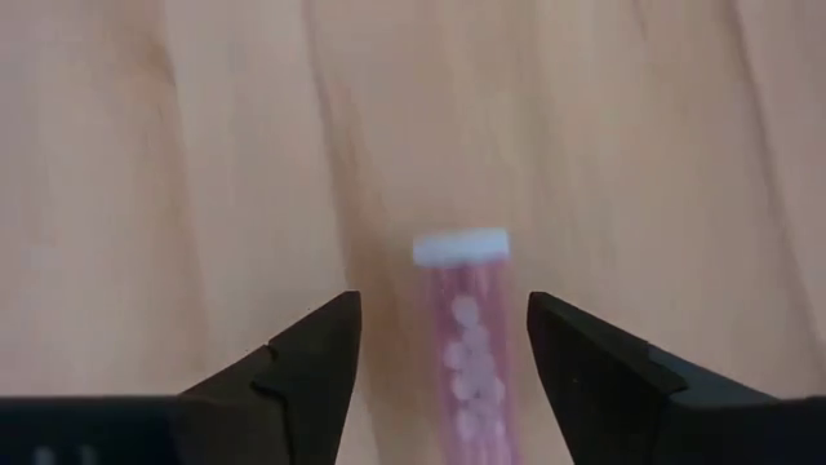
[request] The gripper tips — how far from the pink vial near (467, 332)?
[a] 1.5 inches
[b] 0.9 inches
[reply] b
